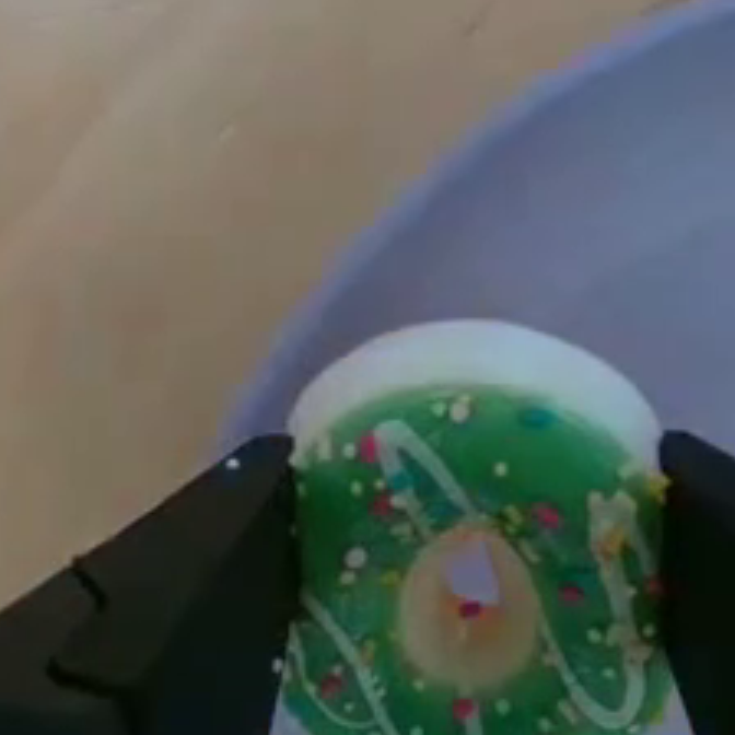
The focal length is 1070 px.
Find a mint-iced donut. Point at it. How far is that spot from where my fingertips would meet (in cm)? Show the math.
Where the fingertips would meet: pixel (480, 490), depth ≈ 11.0 cm
Mint-iced donut: pixel (480, 684), depth ≈ 9.5 cm
Ahead = object depth - fingertip depth = 9.5 - 11.0 = -1.5 cm
Right of the fingertips ≈ -0.1 cm
Down from the fingertips ≈ 1.5 cm
Total distance = √(ahead² + right² + down²) = √((-1.5)² + (-0.1)² + 1.5²) = 2.1 cm
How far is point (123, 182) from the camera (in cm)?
13.7
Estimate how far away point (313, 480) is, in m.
0.095
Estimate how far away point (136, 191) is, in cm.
13.7
